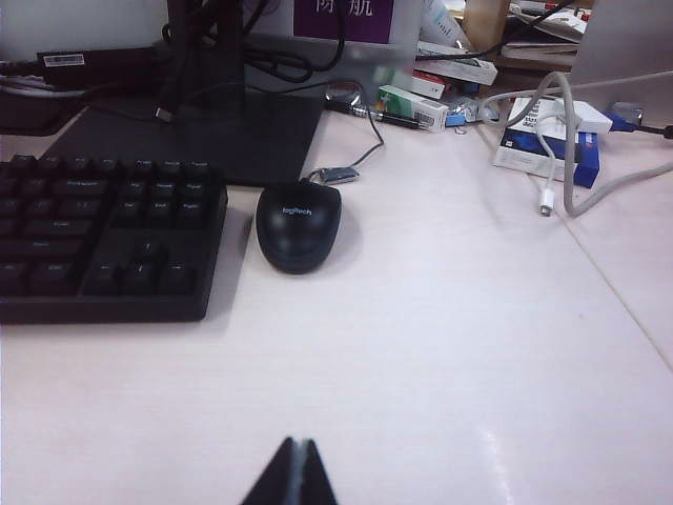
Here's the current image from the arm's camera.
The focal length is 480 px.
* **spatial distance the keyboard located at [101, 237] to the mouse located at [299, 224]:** 12cm
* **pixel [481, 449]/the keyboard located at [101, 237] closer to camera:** pixel [481, 449]
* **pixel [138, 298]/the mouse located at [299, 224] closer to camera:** pixel [138, 298]
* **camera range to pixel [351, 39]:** 56cm
